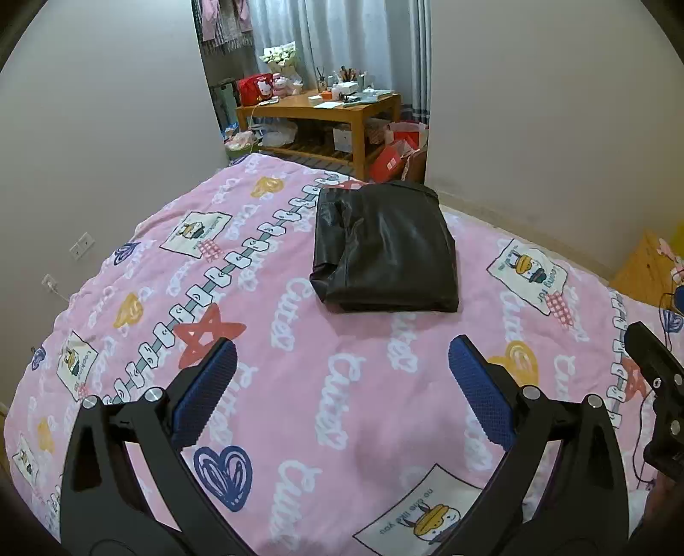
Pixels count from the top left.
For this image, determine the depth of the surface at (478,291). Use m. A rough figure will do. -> 0.45m
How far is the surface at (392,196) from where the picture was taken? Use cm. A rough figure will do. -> 59cm
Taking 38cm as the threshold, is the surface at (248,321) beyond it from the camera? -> yes
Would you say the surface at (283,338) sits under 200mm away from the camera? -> no
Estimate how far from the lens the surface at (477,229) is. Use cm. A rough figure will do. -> 56cm
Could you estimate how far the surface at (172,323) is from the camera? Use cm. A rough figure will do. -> 50cm
